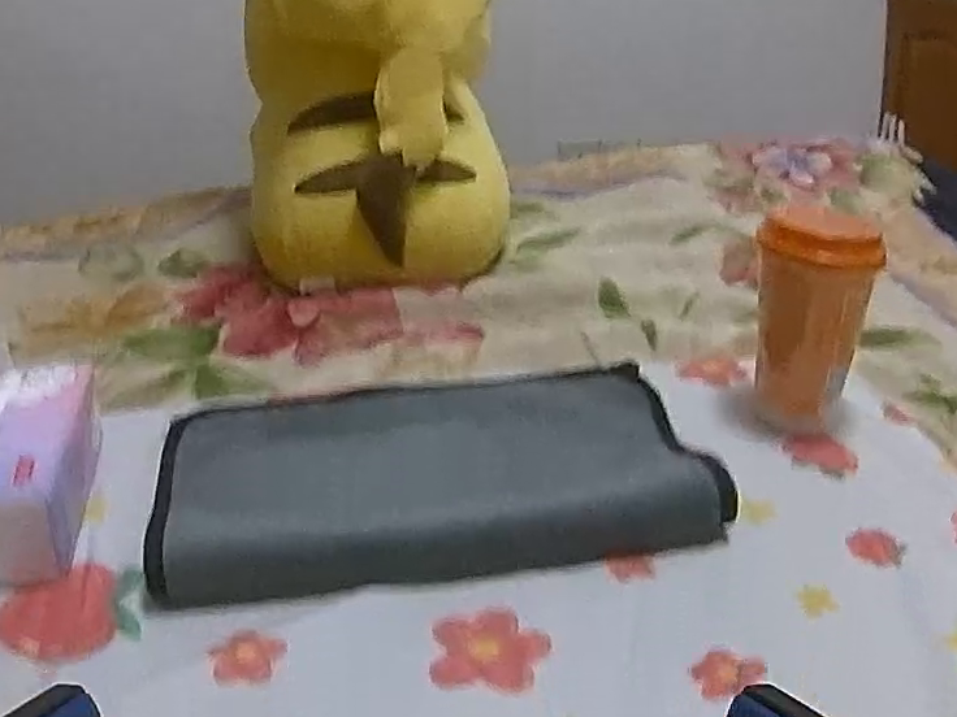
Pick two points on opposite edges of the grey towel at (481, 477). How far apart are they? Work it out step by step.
Actual size: about 28.7 cm
Edges: (153, 512), (699, 454)
Apparent size = sqrt((699 - 153)^2 + (512 - 454)^2) = 549 px
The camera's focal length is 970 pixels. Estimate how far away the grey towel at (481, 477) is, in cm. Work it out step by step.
Depth = focal length * actual size / apparent size = 970 * 28.7 / 549 = 50.7 cm
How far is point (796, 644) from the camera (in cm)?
41.5
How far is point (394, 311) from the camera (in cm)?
78.8
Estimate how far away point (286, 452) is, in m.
0.548
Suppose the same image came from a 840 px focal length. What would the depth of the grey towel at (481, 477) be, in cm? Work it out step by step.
Depth = focal length * actual size / apparent size = 840 * 28.7 / 549 = 43.9 cm
